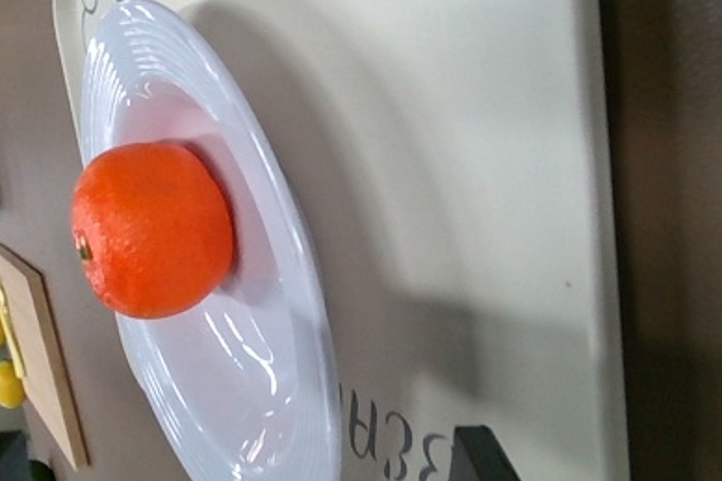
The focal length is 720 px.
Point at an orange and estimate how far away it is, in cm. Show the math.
Location: (153, 229)
Edges: (128, 144), (181, 311)
Size in pixels = sqrt((181 - 128)^2 + (311 - 144)^2) = 175 px
True size ≈ 7.2 cm
Distance from the camera = focal length * true size / size in pixels = 720 * 7.2 / 175 = 29.6 cm
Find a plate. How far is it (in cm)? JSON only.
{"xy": [249, 416], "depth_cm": 31.9}
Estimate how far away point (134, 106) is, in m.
0.310
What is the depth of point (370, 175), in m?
0.222
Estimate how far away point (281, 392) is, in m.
0.305
